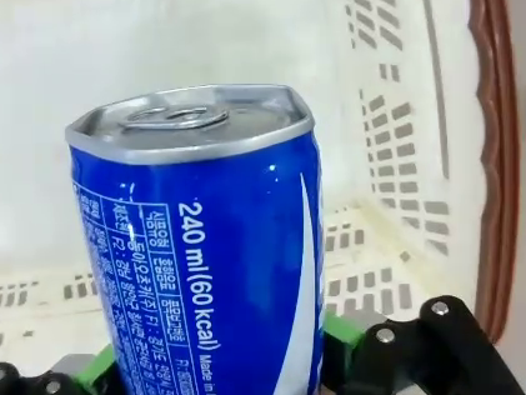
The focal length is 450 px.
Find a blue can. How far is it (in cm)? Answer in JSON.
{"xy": [196, 180], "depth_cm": 7.7}
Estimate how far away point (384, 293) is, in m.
0.249
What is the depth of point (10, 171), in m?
0.357
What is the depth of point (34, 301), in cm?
31.9
